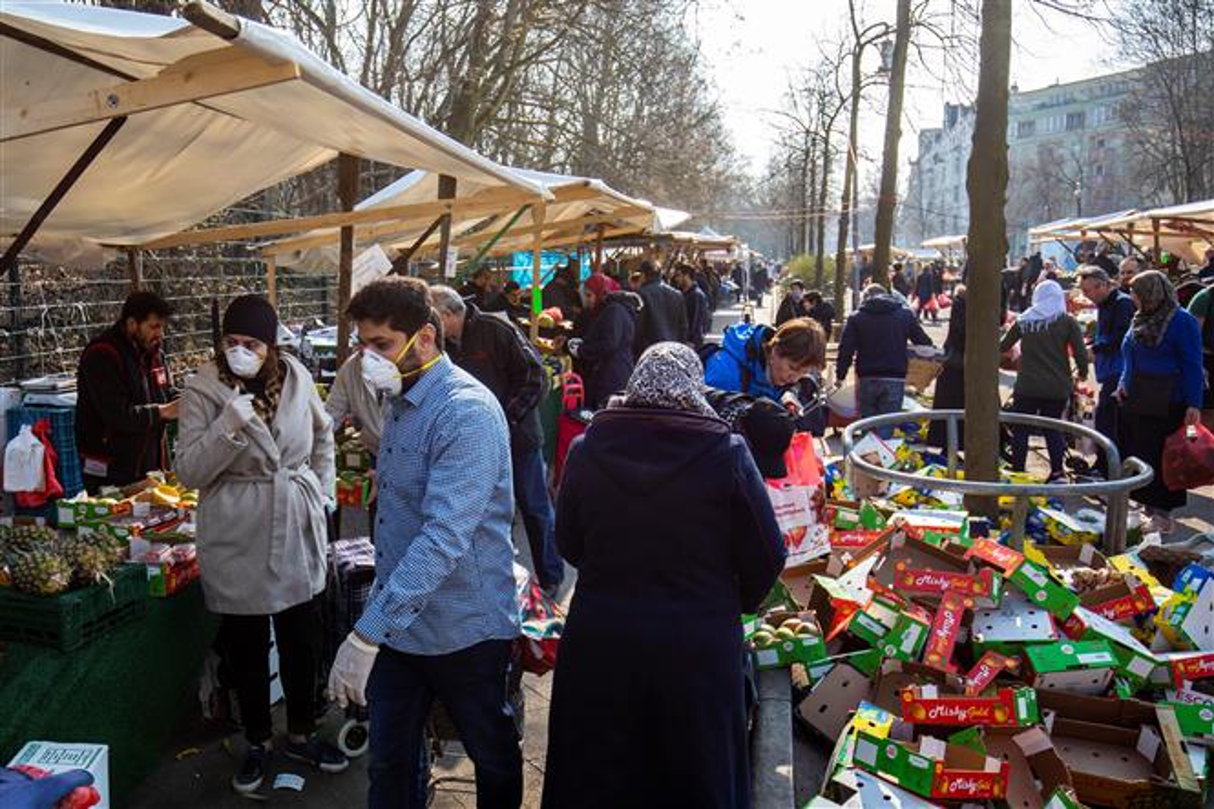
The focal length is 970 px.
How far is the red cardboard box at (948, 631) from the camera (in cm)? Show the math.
Edges: (958, 593), (936, 669)
Actual size ~ 31.5 cm
Size in pixels = sqrt((958 - 936)**2 + (669 - 593)**2) = 79 px
Distance from the camera = focal length * actual size / size in pixels = 970 * 31.5 / 79 = 386.8 cm
